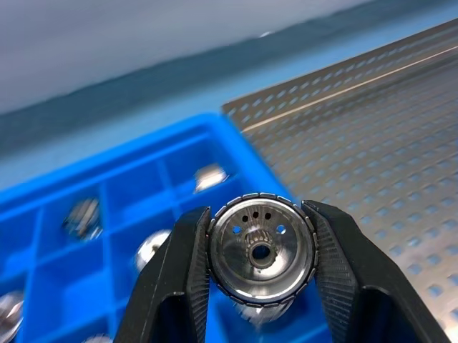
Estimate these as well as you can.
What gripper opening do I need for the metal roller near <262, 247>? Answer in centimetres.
about 3.7 centimetres

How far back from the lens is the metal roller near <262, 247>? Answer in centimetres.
about 9.4 centimetres

